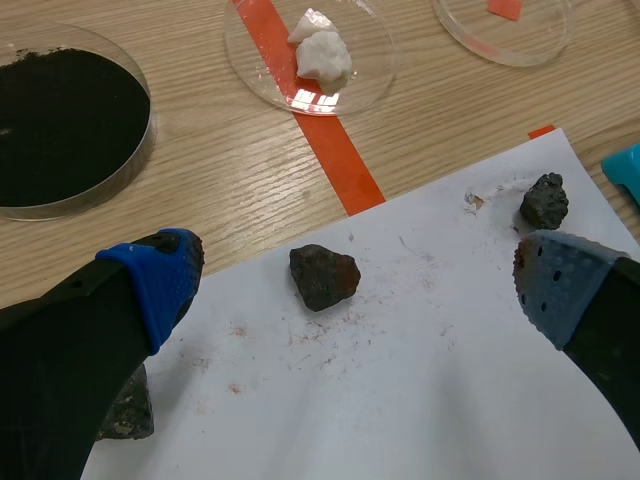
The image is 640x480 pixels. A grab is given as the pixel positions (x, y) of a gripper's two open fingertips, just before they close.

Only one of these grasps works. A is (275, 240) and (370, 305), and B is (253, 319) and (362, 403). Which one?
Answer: A

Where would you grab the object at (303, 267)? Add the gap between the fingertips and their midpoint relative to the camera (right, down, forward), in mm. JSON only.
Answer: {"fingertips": [[266, 243], [372, 313]], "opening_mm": 52, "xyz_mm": [-2, 13, 160]}

